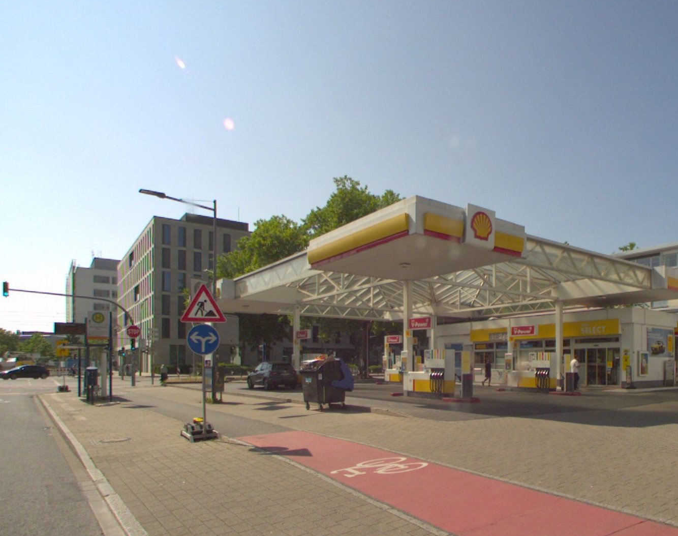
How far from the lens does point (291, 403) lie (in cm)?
1707

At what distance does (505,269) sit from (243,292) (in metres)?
14.6

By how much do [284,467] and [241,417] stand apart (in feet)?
22.1

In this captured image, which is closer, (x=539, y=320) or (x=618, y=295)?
(x=618, y=295)

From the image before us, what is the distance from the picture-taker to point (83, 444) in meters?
9.82

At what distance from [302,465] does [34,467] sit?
4.38 meters

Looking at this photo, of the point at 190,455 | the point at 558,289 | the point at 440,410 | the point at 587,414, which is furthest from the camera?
the point at 558,289

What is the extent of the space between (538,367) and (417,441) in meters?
16.1

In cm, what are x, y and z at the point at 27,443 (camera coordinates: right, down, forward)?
(-639, 365, 1098)

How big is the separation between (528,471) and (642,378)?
74.3ft

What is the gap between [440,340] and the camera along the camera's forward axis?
36.3 metres

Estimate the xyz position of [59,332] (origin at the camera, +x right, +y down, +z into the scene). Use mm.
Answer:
(-13575, 3361, 26935)

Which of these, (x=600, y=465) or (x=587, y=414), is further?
(x=587, y=414)

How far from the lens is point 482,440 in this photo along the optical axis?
8084mm

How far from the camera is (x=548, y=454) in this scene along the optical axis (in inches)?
259

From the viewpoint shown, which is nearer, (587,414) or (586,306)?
(587,414)

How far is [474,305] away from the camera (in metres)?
37.6

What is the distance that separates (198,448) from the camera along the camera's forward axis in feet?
29.6

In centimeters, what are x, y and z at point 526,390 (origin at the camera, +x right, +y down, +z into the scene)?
(924, 581, 2255)

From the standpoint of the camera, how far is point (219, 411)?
15.4 meters

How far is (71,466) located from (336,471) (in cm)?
446

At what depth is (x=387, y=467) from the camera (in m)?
6.52

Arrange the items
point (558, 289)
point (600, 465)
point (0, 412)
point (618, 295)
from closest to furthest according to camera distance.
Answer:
point (600, 465)
point (0, 412)
point (618, 295)
point (558, 289)
